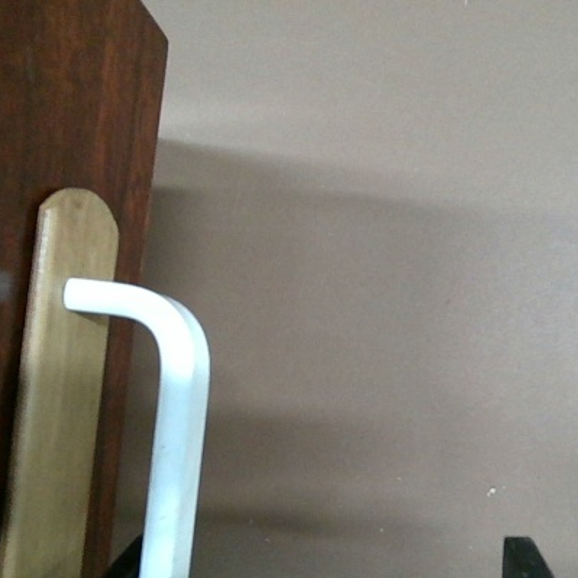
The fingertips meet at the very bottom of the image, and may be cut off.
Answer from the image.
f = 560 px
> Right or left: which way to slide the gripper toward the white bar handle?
I'm going with left.
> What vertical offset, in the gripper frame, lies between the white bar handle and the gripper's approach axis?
Move 0.072 m up.
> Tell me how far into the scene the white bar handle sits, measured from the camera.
It's 0.124 m away.
